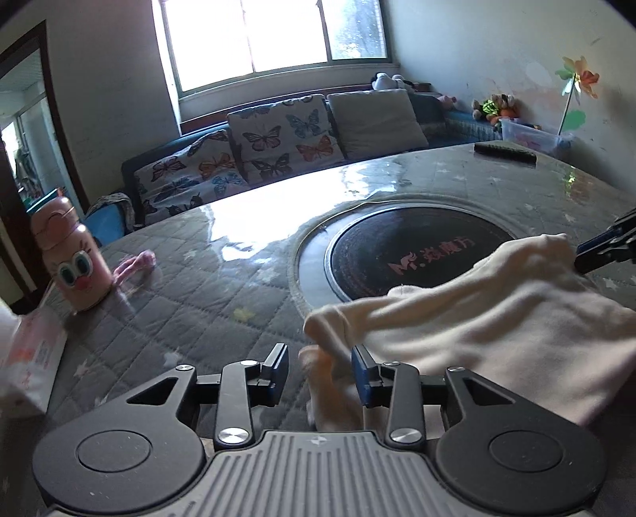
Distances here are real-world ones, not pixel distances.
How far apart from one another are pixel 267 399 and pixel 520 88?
2.214 metres

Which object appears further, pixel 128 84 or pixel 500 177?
pixel 128 84

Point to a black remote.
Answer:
(505, 152)

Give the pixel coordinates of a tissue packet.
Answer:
(24, 358)

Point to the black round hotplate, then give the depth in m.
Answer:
(413,255), 0.309 m

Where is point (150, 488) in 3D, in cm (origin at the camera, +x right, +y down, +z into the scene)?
(-3.3, 4.0, 3.9)

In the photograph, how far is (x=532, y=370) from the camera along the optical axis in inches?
5.56

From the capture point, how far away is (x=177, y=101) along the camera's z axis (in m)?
1.764

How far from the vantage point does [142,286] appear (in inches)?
13.16

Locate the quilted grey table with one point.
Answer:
[191,294]

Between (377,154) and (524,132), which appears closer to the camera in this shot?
(524,132)

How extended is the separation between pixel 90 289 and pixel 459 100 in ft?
8.424

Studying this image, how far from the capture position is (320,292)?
28.0cm

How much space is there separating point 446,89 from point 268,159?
165.7 cm

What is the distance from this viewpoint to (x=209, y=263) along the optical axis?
1.146 ft

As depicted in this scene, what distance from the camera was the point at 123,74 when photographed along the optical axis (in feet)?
3.917

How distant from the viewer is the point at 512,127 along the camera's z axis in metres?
1.302

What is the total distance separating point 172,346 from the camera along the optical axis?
0.806ft

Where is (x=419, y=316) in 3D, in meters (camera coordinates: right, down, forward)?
(0.067, 0.025, 0.192)

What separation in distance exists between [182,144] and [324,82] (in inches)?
57.57

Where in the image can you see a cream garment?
[497,318]

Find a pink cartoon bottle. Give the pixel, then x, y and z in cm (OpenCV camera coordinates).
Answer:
(70, 263), at (-31.4, -2.1, 27.1)

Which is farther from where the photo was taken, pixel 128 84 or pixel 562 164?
pixel 128 84
